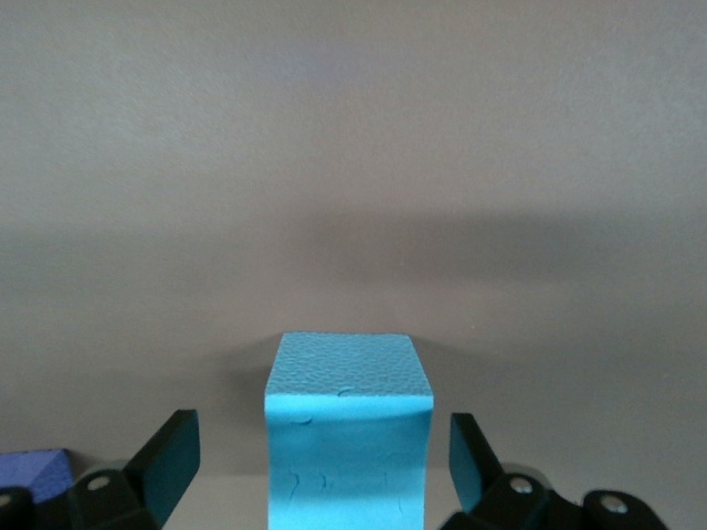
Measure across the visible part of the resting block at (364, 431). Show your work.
Actual size ≈ 5.6 cm
Endpoints: (267, 431), (429, 431)
Apparent size = 429 - 267 = 162 px
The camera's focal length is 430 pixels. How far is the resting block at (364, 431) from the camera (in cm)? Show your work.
Depth = focal length * actual size / apparent size = 430 * 5.6 / 162 = 14.9 cm
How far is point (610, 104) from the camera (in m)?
0.183
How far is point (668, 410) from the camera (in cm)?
21.5
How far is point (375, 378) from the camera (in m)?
0.163
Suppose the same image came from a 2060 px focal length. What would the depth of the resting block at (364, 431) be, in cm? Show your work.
Depth = focal length * actual size / apparent size = 2060 * 5.6 / 162 = 71.2 cm
